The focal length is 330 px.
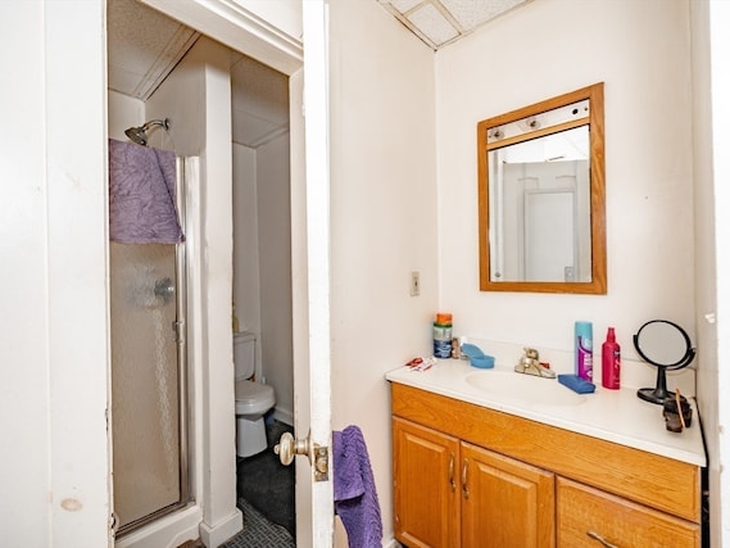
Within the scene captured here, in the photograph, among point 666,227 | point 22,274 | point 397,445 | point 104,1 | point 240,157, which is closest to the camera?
point 22,274

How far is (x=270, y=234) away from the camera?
2853 mm

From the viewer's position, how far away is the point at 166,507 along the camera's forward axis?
58.1 inches

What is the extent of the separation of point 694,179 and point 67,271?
1.65m

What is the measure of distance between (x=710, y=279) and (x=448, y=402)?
2.64ft

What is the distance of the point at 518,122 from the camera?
1.49 m

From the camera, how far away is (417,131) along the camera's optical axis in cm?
161

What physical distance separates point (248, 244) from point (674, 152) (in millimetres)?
2747

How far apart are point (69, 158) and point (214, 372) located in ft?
3.69

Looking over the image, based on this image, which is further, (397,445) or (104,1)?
(397,445)

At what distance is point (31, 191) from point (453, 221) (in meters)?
1.53

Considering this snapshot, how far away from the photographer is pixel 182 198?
154cm

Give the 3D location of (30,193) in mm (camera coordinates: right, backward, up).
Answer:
(-601, -570, 145)

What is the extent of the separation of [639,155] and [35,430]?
1842 mm

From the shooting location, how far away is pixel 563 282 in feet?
4.55

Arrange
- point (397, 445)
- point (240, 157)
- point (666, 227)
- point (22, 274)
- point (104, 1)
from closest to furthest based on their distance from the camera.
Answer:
point (22, 274), point (104, 1), point (666, 227), point (397, 445), point (240, 157)

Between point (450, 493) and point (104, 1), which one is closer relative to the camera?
point (104, 1)

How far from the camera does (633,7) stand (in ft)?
4.04

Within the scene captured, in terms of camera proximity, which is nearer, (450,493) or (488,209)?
(450,493)

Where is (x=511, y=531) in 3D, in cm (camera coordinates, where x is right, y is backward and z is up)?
(47, -110, -83)

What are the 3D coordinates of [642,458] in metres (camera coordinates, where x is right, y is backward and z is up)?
(0.71, -0.89, -0.47)

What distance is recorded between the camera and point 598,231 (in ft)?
4.28

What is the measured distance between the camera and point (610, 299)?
1.29 metres
